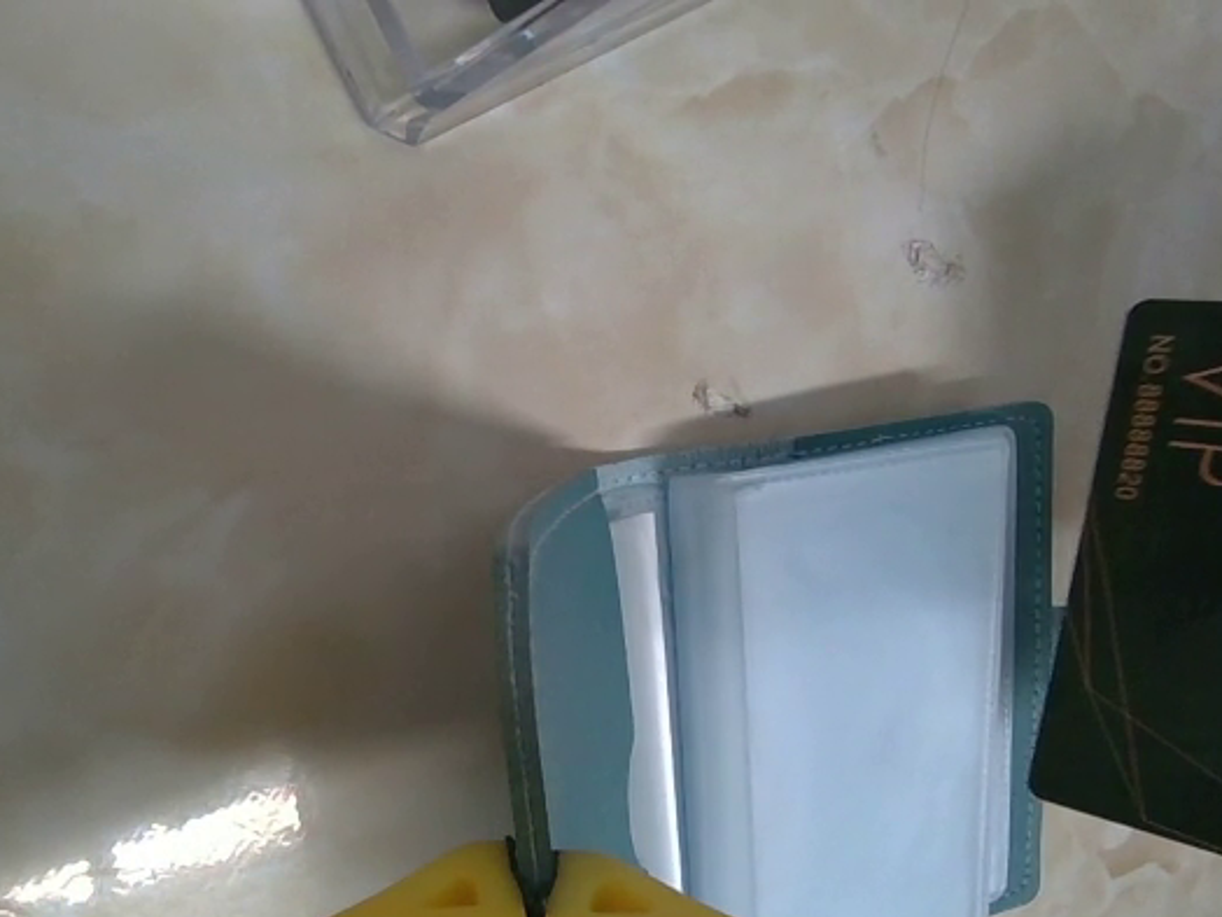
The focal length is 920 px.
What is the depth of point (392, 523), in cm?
12.7
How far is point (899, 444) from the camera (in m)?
0.153
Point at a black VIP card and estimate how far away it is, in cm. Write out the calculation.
Location: (1164, 736)
Opposite edges: (1161, 302), (1161, 831)
Apparent size = 831 - 302 = 529 px
Real size: about 8.3 cm
Distance = focal length * real size / apparent size = 920 * 8.3 / 529 = 14.4 cm
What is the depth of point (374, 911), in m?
0.077
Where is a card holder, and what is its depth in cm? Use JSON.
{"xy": [775, 652], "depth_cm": 14.6}
